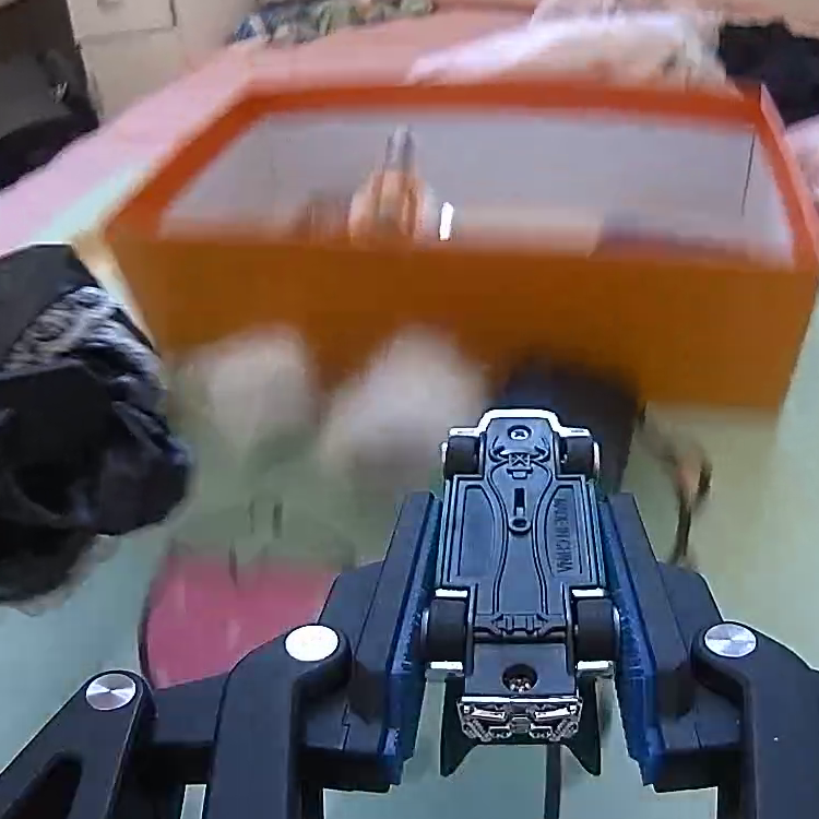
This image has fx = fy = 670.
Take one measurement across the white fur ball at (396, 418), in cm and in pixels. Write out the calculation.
True span ≈ 5.0 cm
Endpoints: (346, 480), (455, 348)
Apparent span = √((455 − 346)² + (480 − 348)²) = 171 px
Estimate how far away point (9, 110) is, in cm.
125.6
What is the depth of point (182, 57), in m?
1.235
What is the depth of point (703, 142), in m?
0.279
